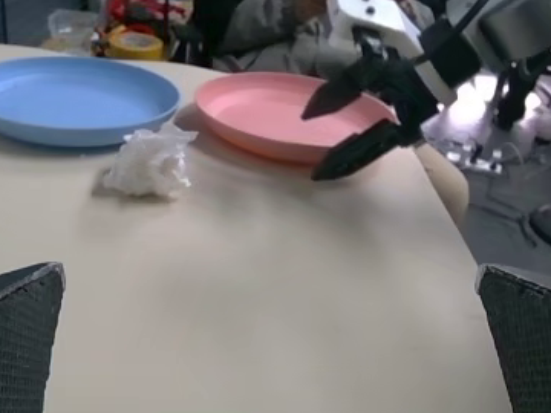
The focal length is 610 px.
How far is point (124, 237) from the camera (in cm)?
38.3
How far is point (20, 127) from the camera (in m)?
0.463
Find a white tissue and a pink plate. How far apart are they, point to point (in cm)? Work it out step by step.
White tissue: pixel (149, 165), depth ≈ 41.5 cm
Pink plate: pixel (251, 109), depth ≈ 60.1 cm
Offset across the image ≈ 11.2 cm
Depth offset = 60.1 − 41.5 = 18.6 cm
Total distance = √(offset across the image² + depth offset²) = √(11.2² + 18.6²) = 21.7 cm
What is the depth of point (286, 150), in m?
0.495
